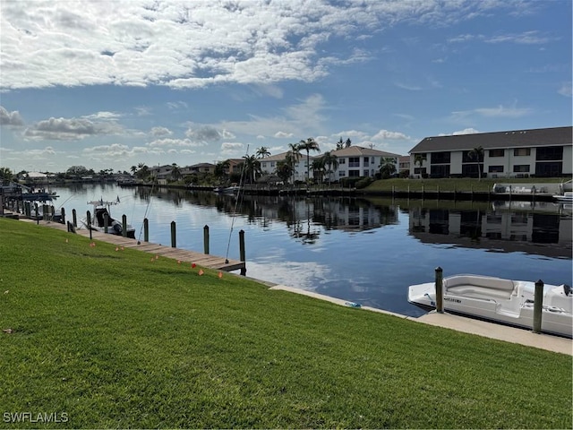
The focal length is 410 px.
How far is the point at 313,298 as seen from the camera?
40.7 feet

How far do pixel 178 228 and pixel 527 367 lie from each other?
36021 millimetres

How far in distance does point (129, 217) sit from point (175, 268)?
136 ft

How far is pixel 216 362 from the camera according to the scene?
209 inches

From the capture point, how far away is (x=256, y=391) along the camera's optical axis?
4703mm

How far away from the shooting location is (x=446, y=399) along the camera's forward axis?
504cm

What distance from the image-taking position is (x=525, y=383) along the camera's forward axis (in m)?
6.19

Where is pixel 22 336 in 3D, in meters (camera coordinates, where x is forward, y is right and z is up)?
(5.46, -3.52, -1.62)

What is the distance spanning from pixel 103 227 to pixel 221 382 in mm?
30692

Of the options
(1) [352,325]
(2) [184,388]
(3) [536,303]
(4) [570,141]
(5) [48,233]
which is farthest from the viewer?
(4) [570,141]

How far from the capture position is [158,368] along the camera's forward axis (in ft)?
16.2

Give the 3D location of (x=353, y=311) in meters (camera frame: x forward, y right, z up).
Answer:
(10.79, 1.76, -2.54)

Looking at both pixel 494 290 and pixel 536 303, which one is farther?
pixel 494 290

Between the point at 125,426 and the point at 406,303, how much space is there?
13399mm

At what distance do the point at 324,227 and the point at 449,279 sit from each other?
23958 mm

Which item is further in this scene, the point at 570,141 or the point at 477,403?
the point at 570,141

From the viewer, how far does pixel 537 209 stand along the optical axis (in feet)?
176

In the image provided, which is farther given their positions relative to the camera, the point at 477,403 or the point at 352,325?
the point at 352,325

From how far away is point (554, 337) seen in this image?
436 inches

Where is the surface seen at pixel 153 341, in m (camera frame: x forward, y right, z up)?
(5.70, -1.85, -1.77)

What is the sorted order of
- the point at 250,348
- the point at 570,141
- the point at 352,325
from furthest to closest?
the point at 570,141, the point at 352,325, the point at 250,348

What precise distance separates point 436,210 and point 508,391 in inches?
2040

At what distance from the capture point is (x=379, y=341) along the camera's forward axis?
745 centimetres
